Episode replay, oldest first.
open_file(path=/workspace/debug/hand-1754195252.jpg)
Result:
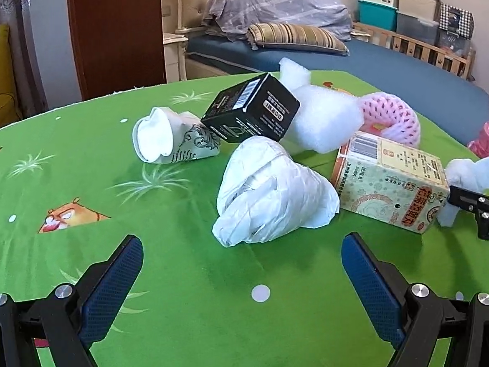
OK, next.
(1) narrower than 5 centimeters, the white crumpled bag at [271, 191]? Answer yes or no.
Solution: No
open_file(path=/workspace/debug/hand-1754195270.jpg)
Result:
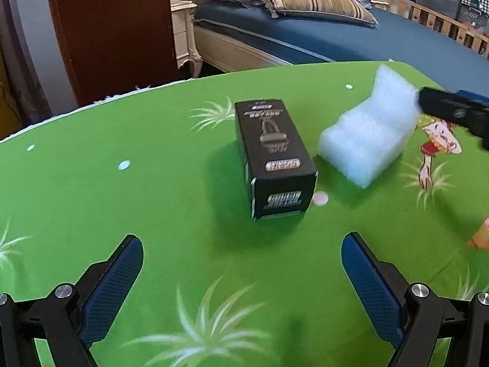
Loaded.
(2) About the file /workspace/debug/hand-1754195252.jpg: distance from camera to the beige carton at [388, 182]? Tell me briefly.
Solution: That's 17.4 centimeters.
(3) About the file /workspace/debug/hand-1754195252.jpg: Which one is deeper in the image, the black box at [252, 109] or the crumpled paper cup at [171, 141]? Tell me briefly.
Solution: The crumpled paper cup is further away.
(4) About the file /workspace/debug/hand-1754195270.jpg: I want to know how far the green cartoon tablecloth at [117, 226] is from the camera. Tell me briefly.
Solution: 16.5 centimeters or so.
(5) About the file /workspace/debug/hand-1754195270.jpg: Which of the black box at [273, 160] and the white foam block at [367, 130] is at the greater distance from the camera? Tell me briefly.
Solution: It would be the white foam block.
